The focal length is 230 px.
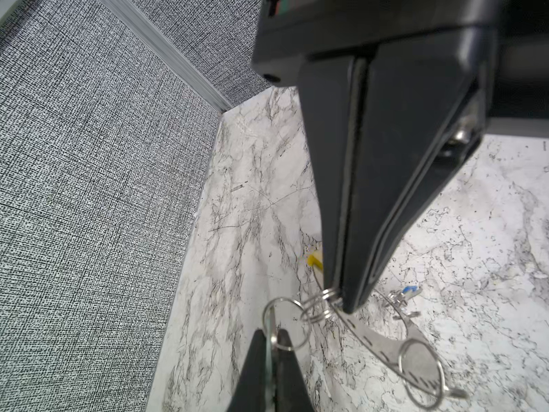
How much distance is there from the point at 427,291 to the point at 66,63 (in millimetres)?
758

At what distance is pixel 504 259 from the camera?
0.814 feet

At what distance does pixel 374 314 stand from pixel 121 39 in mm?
792

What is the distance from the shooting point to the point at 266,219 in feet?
1.546

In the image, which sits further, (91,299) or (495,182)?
(91,299)

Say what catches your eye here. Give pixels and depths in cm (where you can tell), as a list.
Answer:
- keyring (403, 369)
- small coiled ring (319, 308)
- blue key (407, 290): 28.7 cm

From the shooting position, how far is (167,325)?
57.2 cm

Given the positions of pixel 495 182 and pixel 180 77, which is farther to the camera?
pixel 180 77

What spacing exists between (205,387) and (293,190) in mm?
378

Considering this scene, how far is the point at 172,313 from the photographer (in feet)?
1.769

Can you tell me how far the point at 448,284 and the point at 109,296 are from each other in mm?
614

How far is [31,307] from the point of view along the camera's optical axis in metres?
0.397

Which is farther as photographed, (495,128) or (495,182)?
(495,182)

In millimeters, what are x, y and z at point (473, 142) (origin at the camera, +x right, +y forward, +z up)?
(70, 84, 21)

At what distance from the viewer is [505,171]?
0.276m

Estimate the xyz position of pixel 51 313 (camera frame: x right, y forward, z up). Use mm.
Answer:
(-420, 417, -189)

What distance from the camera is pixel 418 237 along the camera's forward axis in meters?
0.303

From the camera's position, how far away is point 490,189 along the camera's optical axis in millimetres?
278
